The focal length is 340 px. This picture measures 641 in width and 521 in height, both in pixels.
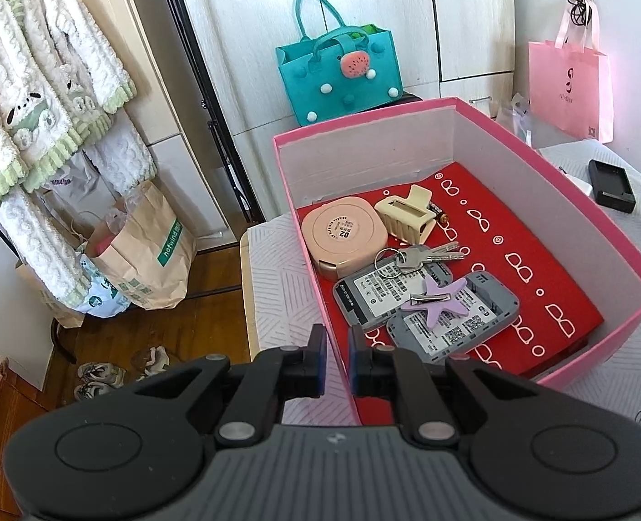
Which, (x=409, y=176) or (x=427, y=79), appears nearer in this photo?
(x=409, y=176)

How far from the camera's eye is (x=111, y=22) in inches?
26.63

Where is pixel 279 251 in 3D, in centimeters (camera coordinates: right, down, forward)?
(-4.3, -1.0, 35.1)

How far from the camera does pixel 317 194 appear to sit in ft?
1.226

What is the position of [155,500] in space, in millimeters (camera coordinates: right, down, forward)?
(-27, 38, 39)

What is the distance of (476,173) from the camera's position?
335 millimetres

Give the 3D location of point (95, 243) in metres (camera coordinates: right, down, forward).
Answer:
(-0.729, -0.050, 0.922)

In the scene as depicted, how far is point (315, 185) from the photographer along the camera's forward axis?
14.43 inches

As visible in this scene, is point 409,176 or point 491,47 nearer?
point 409,176

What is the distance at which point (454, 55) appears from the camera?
3.052 ft

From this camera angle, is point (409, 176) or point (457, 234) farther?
point (409, 176)

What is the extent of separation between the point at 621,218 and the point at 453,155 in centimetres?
23.9

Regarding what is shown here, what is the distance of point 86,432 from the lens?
5.0 centimetres

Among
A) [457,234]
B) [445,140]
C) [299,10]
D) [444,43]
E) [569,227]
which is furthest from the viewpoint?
[444,43]

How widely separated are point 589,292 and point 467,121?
0.696 feet

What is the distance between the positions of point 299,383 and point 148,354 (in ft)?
3.888

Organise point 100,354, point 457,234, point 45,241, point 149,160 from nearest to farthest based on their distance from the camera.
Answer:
point 457,234, point 45,241, point 149,160, point 100,354

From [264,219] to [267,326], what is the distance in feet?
3.264

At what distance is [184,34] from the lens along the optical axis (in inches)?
29.28

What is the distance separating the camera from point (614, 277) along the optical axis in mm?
172

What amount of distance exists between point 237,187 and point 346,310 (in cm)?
112.7

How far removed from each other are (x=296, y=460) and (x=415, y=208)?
29.8 cm

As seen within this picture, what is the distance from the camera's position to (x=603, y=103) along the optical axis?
1.934ft
